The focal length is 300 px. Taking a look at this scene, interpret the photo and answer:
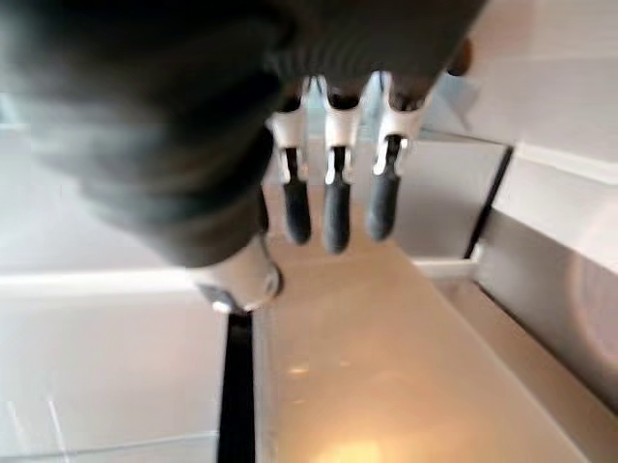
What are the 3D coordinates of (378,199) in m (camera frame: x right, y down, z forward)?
(0.042, -0.023, 0.152)

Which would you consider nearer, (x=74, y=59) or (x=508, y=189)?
(x=74, y=59)

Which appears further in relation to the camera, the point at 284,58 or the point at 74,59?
the point at 284,58

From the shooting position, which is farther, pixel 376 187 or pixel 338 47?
pixel 376 187

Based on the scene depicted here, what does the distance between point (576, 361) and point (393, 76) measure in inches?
41.73

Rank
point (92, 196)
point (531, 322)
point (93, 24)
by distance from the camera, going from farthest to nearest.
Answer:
1. point (531, 322)
2. point (92, 196)
3. point (93, 24)

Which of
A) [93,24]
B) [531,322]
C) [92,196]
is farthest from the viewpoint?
[531,322]

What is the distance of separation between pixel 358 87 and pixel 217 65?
87 millimetres

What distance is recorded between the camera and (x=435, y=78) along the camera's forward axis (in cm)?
8.1

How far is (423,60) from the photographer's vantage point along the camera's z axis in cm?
6.9

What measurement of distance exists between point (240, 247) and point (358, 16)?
5.3cm

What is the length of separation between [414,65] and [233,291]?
73mm

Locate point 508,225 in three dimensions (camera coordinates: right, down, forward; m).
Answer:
(0.635, -0.061, 0.908)

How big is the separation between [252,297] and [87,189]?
0.173ft

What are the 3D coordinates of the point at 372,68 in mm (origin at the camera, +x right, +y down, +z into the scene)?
(17, -39, 68)

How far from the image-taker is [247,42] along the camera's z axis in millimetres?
49

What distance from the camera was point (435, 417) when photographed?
222mm

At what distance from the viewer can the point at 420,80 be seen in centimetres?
8.3

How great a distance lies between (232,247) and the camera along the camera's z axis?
0.243 feet

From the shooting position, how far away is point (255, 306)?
0.330 ft

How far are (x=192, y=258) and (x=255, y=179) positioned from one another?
0.080 feet

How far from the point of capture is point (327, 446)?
20.0 cm

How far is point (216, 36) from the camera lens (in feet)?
0.147
